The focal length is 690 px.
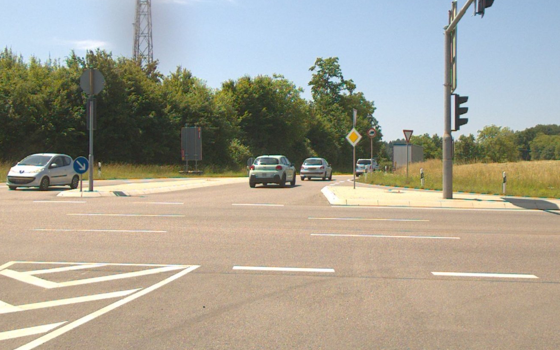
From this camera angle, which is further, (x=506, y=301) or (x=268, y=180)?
(x=268, y=180)

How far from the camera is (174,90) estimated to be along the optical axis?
212 feet

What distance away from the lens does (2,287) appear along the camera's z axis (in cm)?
831

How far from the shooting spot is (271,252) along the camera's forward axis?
11.6 m

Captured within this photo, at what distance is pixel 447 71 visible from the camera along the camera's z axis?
23312 millimetres

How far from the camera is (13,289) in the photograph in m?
8.27

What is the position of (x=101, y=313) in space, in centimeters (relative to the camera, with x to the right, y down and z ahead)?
(-181, 134, 701)

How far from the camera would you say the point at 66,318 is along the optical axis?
6757 mm

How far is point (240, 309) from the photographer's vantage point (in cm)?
741

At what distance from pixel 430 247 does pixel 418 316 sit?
5.67m

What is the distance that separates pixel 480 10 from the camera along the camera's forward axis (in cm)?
1966

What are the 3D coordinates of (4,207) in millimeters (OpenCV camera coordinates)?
(-7974, 882, 19906)

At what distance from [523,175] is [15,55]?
4644 cm

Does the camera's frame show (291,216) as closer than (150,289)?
No

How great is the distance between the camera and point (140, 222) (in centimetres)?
1637

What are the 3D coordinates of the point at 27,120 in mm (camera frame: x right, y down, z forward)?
(-19640, -4068, 53362)

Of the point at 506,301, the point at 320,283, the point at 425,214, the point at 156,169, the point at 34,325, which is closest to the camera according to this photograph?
the point at 34,325

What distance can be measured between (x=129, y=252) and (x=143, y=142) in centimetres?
5277

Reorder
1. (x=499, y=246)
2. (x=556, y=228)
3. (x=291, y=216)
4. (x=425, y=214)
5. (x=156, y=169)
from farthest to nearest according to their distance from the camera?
(x=156, y=169), (x=425, y=214), (x=291, y=216), (x=556, y=228), (x=499, y=246)

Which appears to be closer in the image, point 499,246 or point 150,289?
point 150,289

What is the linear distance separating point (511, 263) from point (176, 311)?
6026mm

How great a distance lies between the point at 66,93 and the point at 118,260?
48.2 metres

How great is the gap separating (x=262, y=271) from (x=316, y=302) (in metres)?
2.16
